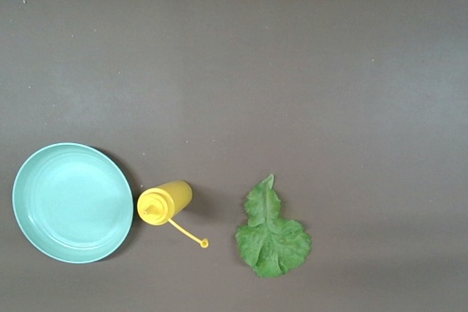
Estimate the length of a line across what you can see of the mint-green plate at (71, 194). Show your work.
Actual size ~ 19.7 cm
Edges: (72, 143), (72, 262)
Size in pixels = 262 - 143 = 119 px
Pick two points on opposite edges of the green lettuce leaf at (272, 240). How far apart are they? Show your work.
Actual size ~ 13.8 cm
Edges: (247, 199), (289, 269)
Size in pixels = sqrt((289 - 247)**2 + (269 - 199)**2) = 82 px
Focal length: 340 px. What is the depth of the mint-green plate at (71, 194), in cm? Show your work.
Distance from the camera = focal length * actual size / size in pixels = 340 * 19.7 / 119 = 56.3 cm
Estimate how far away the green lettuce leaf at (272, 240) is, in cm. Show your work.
Distance from the camera = focal length * actual size / size in pixels = 340 * 13.8 / 82 = 57.2 cm
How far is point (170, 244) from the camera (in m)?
0.581
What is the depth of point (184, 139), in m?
0.550
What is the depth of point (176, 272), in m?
0.590
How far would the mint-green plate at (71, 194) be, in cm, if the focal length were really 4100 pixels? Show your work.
Distance from the camera = focal length * actual size / size in pixels = 4100 * 19.7 / 119 = 678.7 cm
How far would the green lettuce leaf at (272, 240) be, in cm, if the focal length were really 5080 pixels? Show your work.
Distance from the camera = focal length * actual size / size in pixels = 5080 * 13.8 / 82 = 854.9 cm
